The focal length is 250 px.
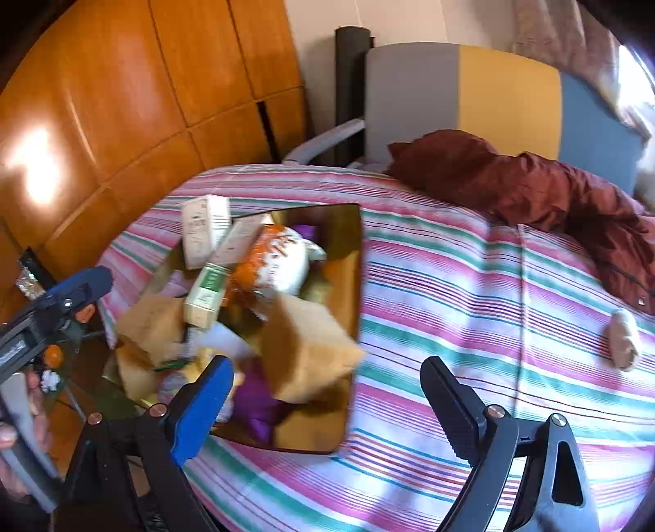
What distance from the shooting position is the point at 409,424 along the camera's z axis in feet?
0.562

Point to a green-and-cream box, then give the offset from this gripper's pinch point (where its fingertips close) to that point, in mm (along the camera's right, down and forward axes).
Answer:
(207, 294), offset (-116, -29, 95)

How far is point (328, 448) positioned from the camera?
170 mm

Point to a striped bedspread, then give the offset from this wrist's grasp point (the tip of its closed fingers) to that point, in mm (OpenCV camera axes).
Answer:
(471,286), offset (163, -37, 122)

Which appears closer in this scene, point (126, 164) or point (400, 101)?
point (126, 164)

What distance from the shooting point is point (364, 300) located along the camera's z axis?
0.259 m

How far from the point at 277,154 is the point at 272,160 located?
43 mm

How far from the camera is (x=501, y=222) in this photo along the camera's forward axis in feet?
1.007

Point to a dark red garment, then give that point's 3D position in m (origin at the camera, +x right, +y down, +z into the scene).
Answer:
(532, 192), at (0.279, -0.128, 0.237)

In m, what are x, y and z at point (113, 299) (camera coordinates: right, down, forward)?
(-0.408, 0.024, 0.356)

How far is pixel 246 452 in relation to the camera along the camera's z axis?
17.2 centimetres

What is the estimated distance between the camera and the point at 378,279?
0.273 metres

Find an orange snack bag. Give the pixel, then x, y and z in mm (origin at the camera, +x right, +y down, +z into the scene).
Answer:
[274,262], at (-48, -23, 234)

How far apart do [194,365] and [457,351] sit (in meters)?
0.225

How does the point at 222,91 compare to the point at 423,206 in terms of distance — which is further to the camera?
the point at 222,91

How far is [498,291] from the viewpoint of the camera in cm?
23.4

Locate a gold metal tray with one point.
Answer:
[353, 262]

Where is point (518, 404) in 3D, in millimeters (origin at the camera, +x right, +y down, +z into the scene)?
(167, 102, 154)

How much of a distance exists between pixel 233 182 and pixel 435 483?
0.672 metres

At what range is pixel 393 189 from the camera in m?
0.396

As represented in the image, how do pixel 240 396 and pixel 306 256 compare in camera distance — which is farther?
pixel 306 256

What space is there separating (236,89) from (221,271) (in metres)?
1.036
